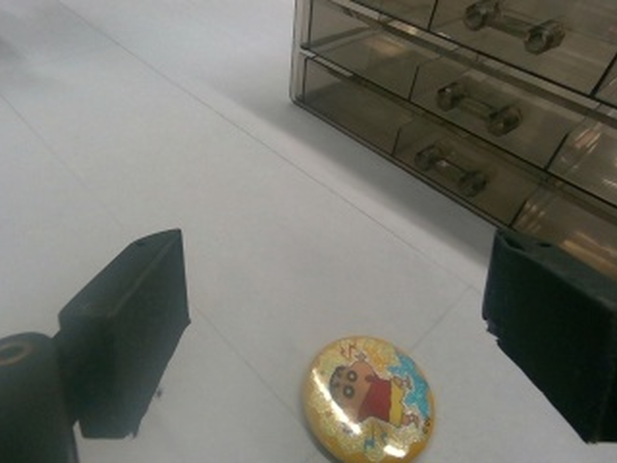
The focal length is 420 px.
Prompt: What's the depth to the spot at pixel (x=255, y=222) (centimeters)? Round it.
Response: About 20 cm.

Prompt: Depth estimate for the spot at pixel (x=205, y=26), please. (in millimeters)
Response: About 349 mm.

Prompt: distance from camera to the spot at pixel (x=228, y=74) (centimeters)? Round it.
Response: About 29 cm.

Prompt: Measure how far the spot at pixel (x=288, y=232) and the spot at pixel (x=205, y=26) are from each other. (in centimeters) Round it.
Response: About 24 cm.

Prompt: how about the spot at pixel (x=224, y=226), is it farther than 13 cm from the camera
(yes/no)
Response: Yes.

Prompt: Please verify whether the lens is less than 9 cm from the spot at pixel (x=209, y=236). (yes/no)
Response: No.

